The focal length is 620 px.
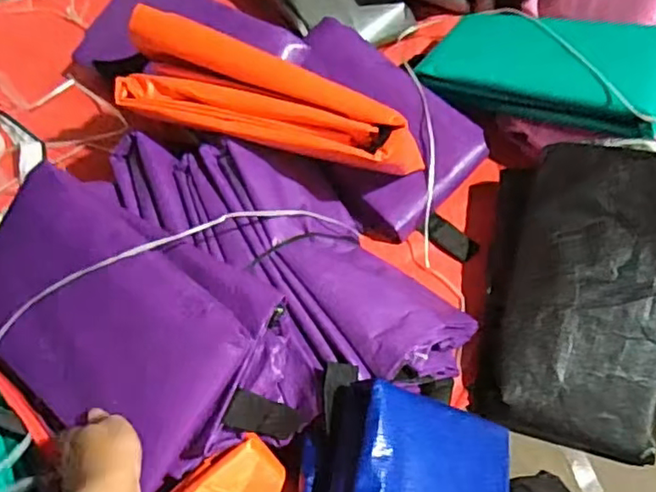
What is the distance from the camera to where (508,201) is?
721 mm

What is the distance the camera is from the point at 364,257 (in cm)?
61.6

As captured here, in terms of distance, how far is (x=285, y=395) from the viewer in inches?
21.21

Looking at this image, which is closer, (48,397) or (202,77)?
(48,397)

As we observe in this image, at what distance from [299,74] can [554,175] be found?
292mm

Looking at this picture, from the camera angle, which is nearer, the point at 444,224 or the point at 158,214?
the point at 158,214

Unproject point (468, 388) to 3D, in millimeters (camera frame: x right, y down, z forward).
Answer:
(151, 154, 651)

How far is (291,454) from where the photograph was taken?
535 mm

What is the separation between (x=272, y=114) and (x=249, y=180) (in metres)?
0.073

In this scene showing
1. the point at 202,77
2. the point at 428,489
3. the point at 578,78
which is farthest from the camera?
the point at 578,78

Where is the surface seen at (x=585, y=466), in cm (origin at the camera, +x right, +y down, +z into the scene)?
(25.8, 22.2, 60.3)

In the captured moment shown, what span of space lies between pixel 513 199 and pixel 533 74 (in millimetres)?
168

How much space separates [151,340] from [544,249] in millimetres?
406

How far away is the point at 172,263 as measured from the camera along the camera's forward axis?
0.549 metres

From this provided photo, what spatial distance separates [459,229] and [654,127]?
237 mm

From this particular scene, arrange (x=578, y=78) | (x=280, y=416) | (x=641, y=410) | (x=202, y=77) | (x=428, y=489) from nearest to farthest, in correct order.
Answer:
(x=428, y=489), (x=280, y=416), (x=641, y=410), (x=202, y=77), (x=578, y=78)

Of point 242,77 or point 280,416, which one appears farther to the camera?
point 242,77

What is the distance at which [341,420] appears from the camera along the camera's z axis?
49.4 cm

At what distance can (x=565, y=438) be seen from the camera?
592mm

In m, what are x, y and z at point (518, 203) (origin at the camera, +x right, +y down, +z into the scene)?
(0.213, -0.046, 0.700)

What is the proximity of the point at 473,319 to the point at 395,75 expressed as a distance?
1.126ft

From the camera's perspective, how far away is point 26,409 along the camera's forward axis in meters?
0.564

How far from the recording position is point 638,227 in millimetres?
636
